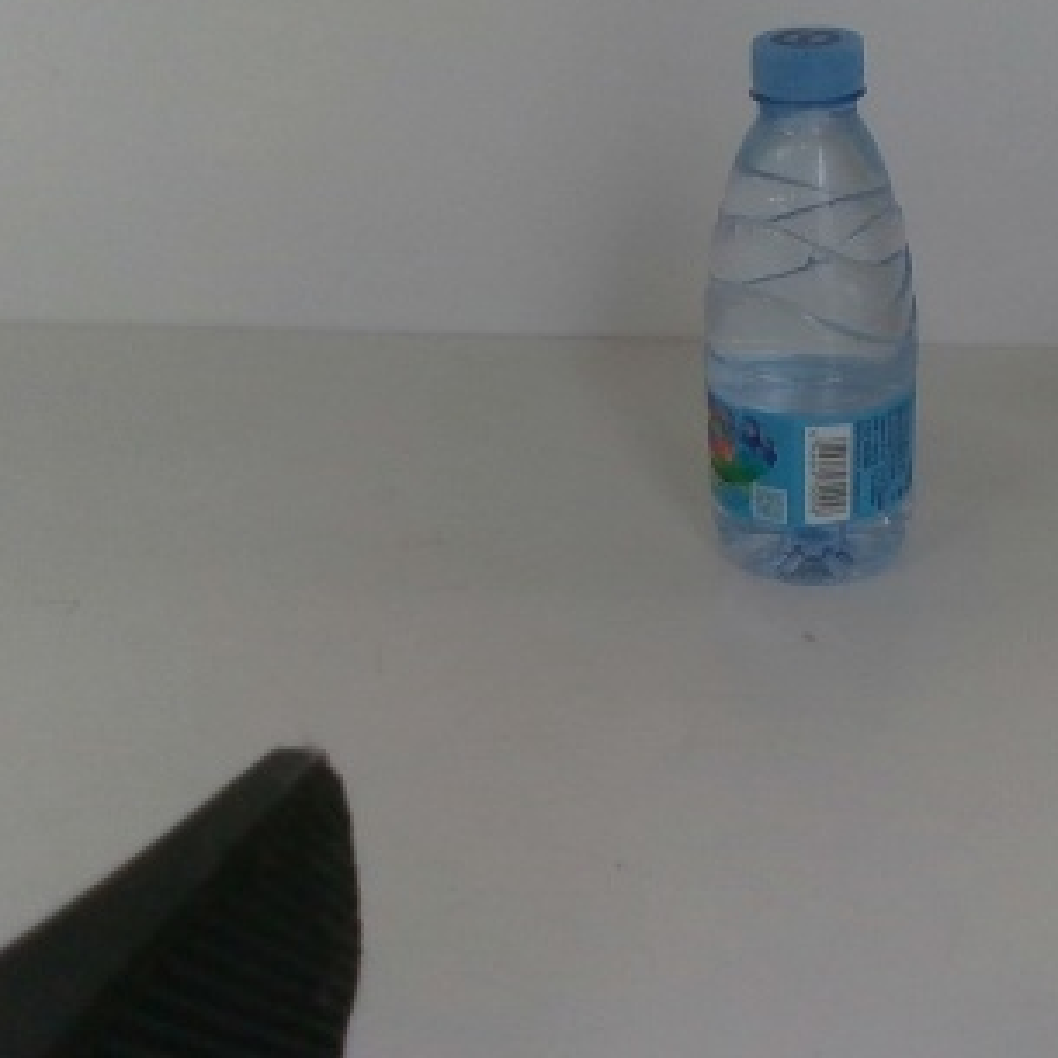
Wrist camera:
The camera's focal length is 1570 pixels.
**the bottle, width
Use a full sentence.**
The breadth of the bottle is about 6.2cm.

**I'd like the real length of the bottle, please. Use a full sentence.**
At full length, the bottle measures close to 16.7cm.

**How much distance separates the camera from the bottle? Use a full sentence.**
The depth at the bottle is 45.3cm.

